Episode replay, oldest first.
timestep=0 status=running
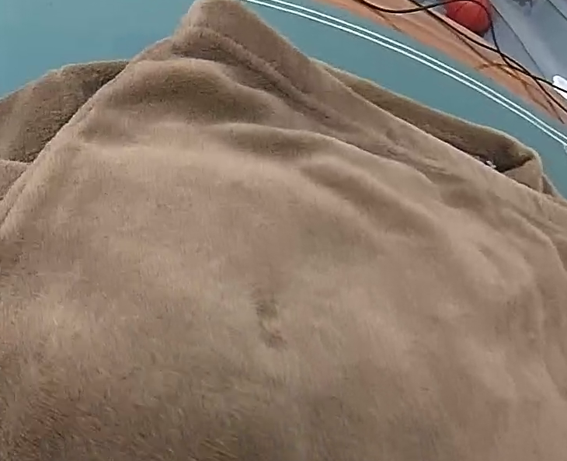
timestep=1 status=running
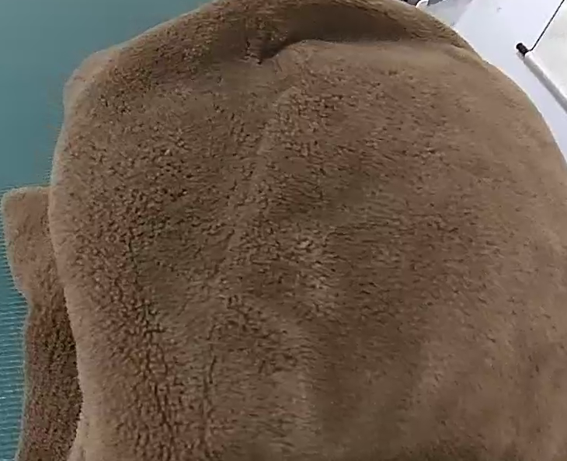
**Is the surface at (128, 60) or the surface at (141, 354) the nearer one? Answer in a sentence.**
For the surface at (128, 60) versus the surface at (141, 354), closer to the camera is the surface at (141, 354).

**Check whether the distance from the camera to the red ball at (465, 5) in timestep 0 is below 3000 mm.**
Yes.

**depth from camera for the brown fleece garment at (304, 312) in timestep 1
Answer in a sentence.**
From the lens, the brown fleece garment at (304, 312) in timestep 1 is about 108 mm away.

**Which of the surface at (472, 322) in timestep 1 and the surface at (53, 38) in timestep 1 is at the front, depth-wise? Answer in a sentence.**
The nearer to the camera, of the surface at (472, 322) in timestep 1 and the surface at (53, 38) in timestep 1, is the surface at (472, 322) in timestep 1.

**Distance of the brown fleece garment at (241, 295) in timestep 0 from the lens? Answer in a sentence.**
The brown fleece garment at (241, 295) in timestep 0 lies at roughly 143 mm from the camera.

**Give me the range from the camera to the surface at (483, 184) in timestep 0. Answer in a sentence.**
The range from the camera to the surface at (483, 184) in timestep 0 is 272 mm.

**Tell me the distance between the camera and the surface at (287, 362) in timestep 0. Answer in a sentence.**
The picture puts the surface at (287, 362) in timestep 0 at a depth of 131 mm.

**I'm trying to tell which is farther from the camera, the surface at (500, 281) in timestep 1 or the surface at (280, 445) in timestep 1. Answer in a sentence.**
Of the surface at (500, 281) in timestep 1 and the surface at (280, 445) in timestep 1, the more remote from the camera is the surface at (500, 281) in timestep 1.

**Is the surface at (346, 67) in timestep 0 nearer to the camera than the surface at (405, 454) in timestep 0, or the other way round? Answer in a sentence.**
Of the surface at (405, 454) in timestep 0 and the surface at (346, 67) in timestep 0, the shallower in depth is the surface at (405, 454) in timestep 0.

